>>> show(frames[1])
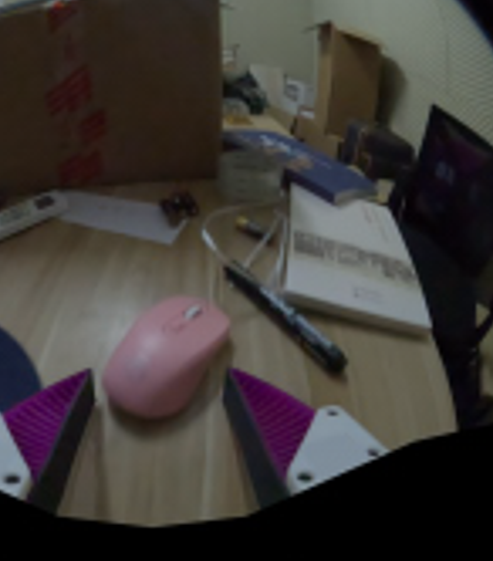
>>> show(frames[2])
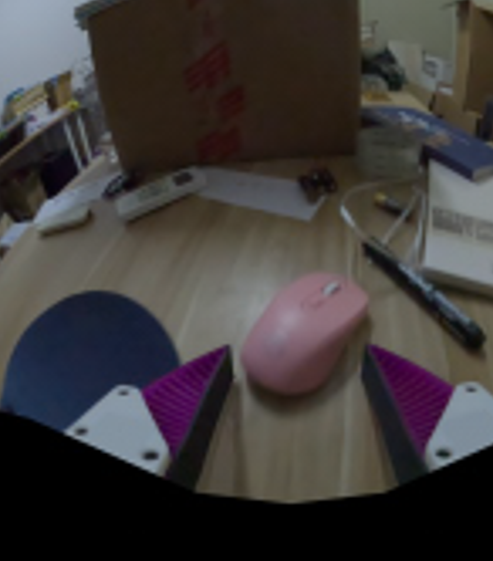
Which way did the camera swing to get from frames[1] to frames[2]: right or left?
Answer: left
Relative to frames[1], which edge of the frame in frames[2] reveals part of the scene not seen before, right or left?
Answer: left
